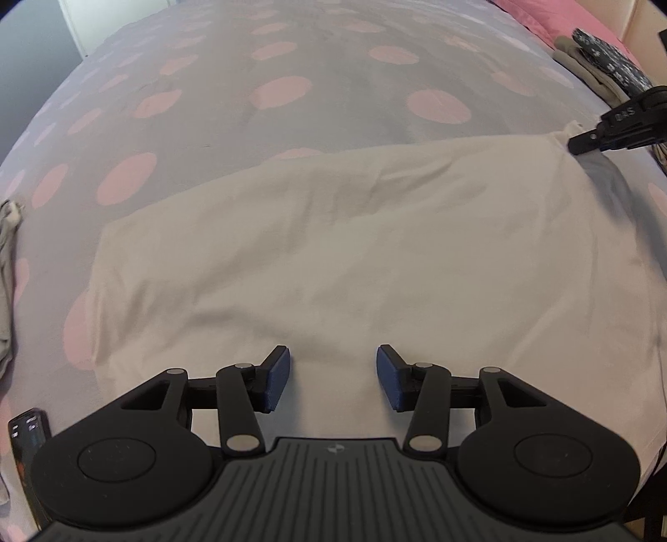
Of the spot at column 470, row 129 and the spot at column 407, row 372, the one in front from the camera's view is the spot at column 407, row 372.
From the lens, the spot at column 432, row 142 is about 24.3 centimeters away.
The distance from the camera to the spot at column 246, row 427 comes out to 6.8 centimeters.
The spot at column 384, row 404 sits 15.6 centimeters from the camera.
